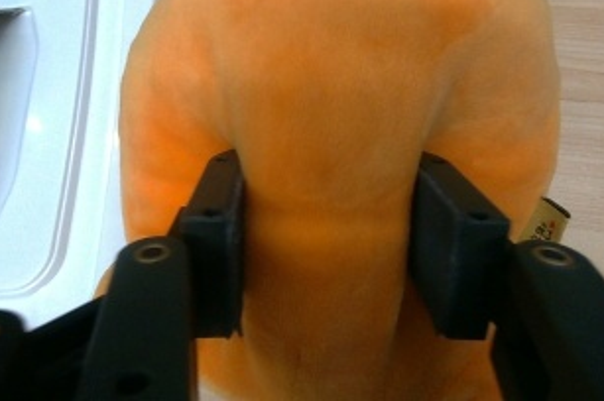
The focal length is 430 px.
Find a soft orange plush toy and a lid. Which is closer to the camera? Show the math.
Soft orange plush toy: pixel (343, 52), depth ≈ 8.3 cm
Lid: pixel (0, 142), depth ≈ 20.5 cm
Compare the depths: 8.3 < 20.5
Closer to the camera: soft orange plush toy
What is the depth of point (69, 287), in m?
0.176
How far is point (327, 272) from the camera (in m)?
0.090
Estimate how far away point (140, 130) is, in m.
0.100
